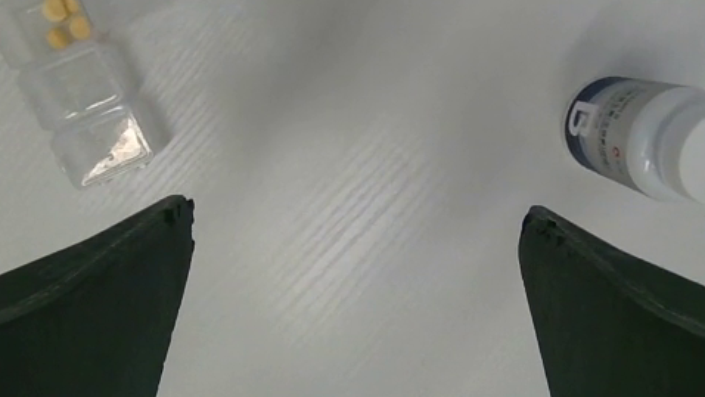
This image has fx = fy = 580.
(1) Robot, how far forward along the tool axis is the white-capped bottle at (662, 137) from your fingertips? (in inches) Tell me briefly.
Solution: Something like 2.6in.
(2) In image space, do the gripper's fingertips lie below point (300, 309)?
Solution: Nope.
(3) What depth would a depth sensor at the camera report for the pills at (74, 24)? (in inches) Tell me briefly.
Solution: Estimated at 10.1in.
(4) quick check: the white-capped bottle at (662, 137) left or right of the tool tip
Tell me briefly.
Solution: Right, I think.
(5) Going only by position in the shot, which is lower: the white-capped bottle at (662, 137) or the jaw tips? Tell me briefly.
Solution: In the shot, the jaw tips appear lower than the white-capped bottle at (662, 137).
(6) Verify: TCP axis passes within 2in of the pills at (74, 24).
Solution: Nope.
